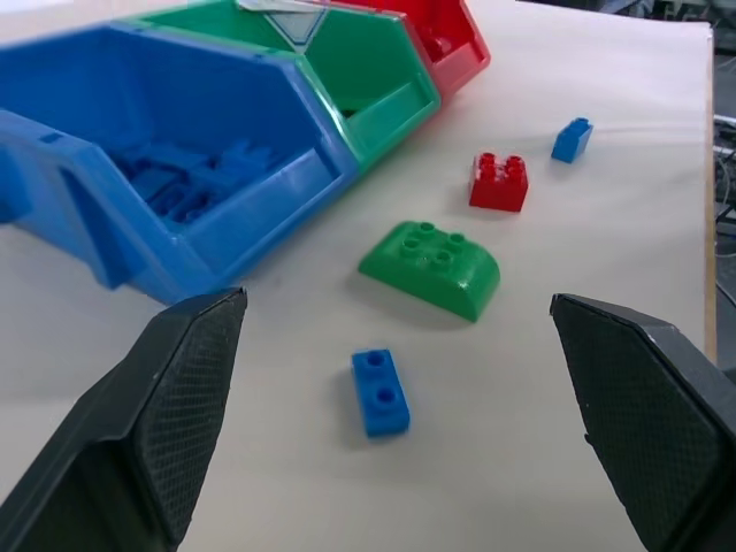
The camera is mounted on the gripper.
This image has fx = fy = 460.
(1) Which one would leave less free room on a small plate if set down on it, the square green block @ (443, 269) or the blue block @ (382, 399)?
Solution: The square green block
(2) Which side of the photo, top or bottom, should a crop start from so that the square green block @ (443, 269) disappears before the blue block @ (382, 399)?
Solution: Top
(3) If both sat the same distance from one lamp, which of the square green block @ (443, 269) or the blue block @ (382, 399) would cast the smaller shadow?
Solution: The blue block
